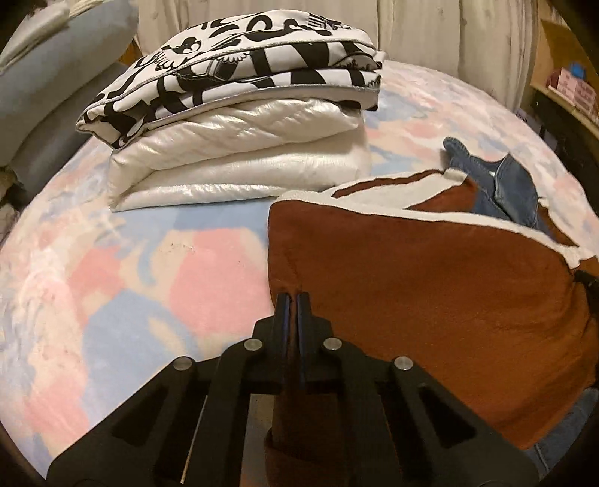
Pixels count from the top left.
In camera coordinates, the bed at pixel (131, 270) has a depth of 162 millimetres.
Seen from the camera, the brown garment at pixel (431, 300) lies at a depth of 120 millimetres.
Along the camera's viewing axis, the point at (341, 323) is 117 millimetres out.
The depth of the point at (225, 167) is 192 millimetres.
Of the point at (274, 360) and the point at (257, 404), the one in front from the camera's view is the point at (274, 360).
